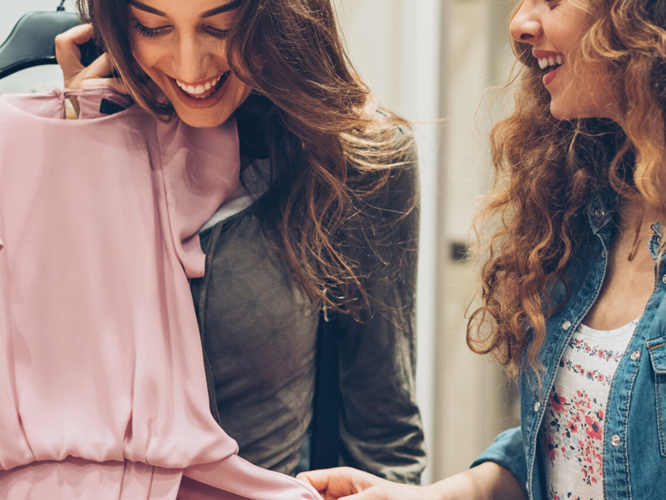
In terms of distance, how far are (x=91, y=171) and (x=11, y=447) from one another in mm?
289

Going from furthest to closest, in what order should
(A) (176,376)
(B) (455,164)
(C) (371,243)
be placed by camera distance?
(B) (455,164)
(C) (371,243)
(A) (176,376)

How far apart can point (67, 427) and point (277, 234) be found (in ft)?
1.03

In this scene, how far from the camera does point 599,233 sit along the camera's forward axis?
4.01ft

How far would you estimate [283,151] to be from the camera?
1216mm

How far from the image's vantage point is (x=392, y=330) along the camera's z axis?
1.31 metres

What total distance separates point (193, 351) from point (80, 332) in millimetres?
116

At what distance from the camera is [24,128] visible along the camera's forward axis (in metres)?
1.10

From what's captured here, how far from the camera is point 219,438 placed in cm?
107

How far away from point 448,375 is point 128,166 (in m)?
2.32

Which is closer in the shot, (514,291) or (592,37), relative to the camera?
(592,37)

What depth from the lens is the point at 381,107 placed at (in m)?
1.30

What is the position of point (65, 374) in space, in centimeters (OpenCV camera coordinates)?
(-27, 13, 107)

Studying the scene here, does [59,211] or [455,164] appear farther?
[455,164]

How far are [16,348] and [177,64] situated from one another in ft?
1.09

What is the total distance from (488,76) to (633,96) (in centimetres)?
255

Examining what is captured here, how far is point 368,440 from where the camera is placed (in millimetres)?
1343

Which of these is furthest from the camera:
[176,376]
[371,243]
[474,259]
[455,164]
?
[455,164]

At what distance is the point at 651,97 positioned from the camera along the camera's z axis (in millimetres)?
1090

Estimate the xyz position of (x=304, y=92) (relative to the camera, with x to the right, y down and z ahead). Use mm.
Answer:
(-31, -169, 1155)

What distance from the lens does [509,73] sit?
4.58 feet

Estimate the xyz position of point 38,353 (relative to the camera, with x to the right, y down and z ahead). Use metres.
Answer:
(-0.30, 0.10, 1.07)

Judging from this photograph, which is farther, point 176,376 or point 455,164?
point 455,164
